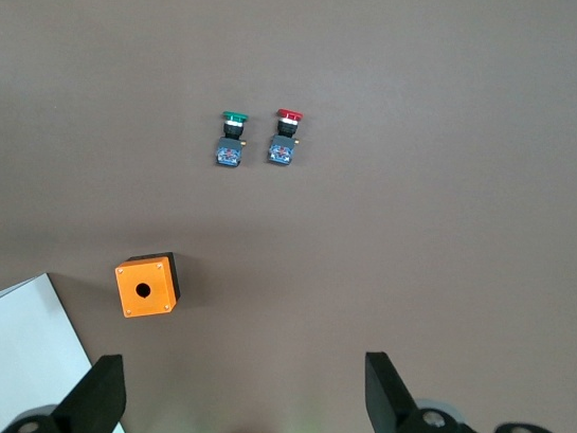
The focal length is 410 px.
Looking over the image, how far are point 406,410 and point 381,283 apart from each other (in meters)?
0.57

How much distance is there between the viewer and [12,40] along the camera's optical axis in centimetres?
59.2

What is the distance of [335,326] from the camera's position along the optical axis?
68.1 cm

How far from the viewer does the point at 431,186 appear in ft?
2.12

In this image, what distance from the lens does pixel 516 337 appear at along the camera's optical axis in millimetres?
692

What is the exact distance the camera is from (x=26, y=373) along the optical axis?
525 millimetres

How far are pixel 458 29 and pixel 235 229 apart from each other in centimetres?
45.0

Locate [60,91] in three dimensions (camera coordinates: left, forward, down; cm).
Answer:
(34.8, 60.7, -19.1)

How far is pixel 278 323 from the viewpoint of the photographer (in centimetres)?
67.8

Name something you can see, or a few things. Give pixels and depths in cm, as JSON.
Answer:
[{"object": "green-capped push button", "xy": [230, 139], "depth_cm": 60.2}, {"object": "red-capped push button", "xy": [286, 136], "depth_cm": 61.0}]

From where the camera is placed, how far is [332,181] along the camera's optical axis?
641 mm

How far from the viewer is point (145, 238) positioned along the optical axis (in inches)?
25.49

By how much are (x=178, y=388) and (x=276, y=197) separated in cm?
36.8

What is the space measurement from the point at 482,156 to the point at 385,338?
0.33 m

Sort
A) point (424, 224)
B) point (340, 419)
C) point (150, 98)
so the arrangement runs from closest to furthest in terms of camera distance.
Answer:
point (150, 98)
point (424, 224)
point (340, 419)

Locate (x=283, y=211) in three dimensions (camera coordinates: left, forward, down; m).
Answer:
(0.009, 0.646, -0.008)

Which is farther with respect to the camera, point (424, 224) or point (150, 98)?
point (424, 224)
